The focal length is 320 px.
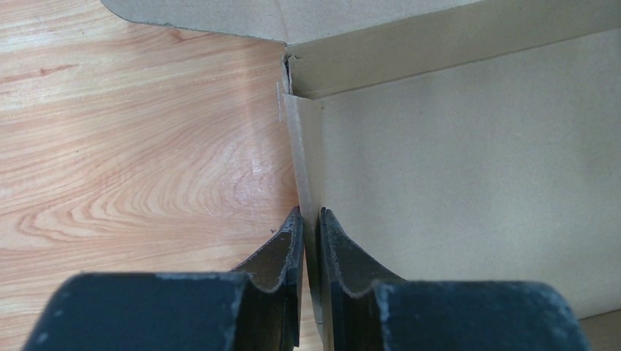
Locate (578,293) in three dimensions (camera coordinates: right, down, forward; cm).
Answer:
(16.8, 7.4, 20.1)

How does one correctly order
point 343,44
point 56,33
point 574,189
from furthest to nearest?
point 574,189
point 56,33
point 343,44

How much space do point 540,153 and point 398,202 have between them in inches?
3.60

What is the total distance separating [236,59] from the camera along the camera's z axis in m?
0.177

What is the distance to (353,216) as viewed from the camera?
186 millimetres

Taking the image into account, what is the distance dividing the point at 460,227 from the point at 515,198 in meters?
0.039

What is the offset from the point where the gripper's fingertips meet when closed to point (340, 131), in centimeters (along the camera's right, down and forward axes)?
(1.5, -4.4, 3.0)

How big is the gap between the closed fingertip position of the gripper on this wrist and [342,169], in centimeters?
4.3

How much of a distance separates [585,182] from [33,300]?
0.347 m

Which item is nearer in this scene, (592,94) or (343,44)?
(343,44)

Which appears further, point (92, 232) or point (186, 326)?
point (92, 232)

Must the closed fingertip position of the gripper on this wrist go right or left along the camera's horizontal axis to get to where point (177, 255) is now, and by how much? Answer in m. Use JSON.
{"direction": "left", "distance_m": 0.083}

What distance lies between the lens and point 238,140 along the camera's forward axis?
183 mm

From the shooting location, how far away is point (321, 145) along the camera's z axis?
18.0 centimetres

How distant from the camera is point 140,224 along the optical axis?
0.617 feet

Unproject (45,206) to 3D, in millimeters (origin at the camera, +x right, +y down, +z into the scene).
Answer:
(-159, 17, 184)

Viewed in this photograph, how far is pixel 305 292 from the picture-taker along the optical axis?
7.82 inches

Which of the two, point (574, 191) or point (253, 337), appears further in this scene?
point (574, 191)

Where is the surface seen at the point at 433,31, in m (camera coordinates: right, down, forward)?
(0.055, -0.070, 0.148)

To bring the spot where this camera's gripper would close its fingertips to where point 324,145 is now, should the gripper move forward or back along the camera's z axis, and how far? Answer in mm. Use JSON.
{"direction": "forward", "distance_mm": 30}

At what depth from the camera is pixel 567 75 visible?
0.601 ft

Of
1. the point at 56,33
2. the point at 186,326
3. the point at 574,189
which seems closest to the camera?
the point at 186,326

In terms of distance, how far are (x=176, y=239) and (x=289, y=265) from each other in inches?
5.27

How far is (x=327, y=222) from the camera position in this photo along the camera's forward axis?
121mm

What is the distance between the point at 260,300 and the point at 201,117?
6.35 inches

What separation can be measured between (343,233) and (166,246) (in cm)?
13.1

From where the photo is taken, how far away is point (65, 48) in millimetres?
172
